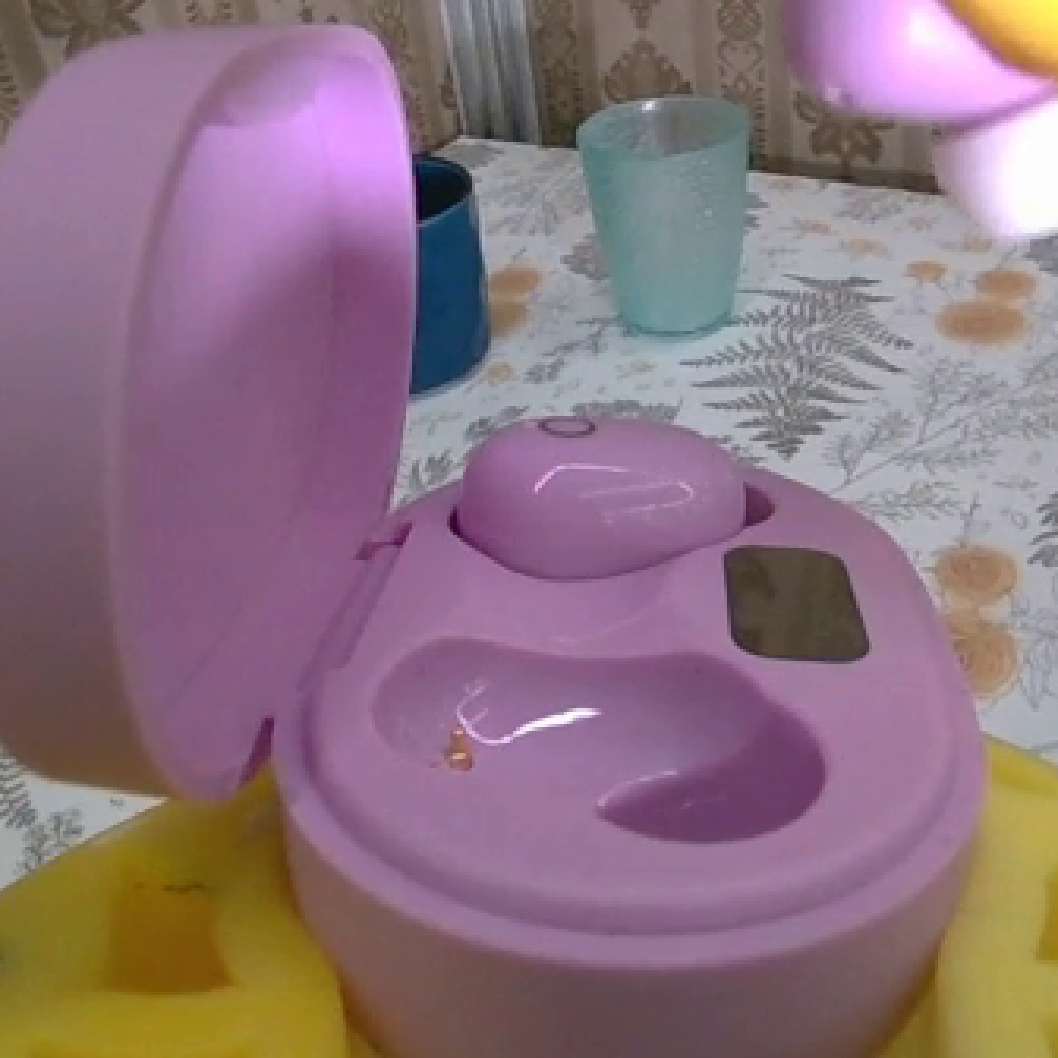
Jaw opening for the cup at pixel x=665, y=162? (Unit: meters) Around 0.069 meters
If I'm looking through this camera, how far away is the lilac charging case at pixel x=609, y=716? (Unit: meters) Around 0.072 meters
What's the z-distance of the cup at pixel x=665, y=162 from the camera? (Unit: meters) Around 0.524 meters
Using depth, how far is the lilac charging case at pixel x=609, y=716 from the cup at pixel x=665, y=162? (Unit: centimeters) Around 46.5 centimeters
